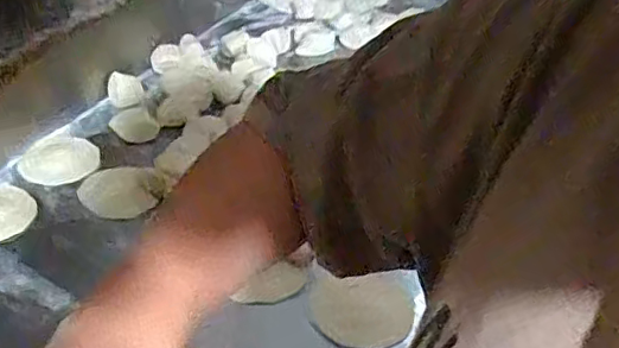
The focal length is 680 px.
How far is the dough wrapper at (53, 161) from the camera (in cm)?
99.3
